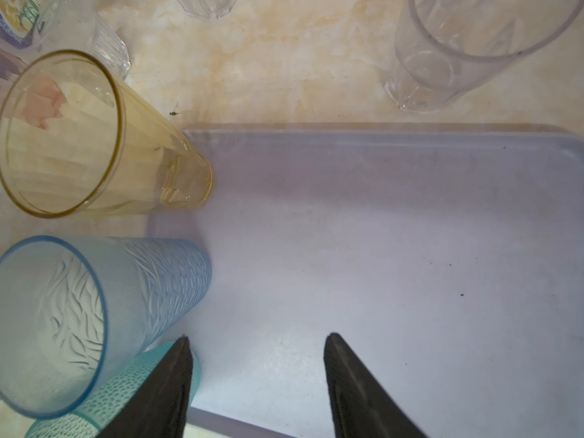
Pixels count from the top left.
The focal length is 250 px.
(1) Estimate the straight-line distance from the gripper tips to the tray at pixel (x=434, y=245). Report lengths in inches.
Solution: 7.3
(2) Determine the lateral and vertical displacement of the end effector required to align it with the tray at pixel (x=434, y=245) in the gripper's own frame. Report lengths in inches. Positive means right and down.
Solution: 5.9, 1.2
